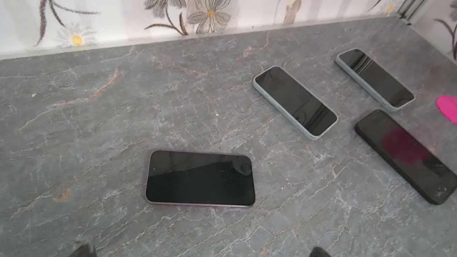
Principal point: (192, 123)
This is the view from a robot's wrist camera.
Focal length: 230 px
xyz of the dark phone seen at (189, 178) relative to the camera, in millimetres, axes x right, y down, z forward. (-15, 71, 319)
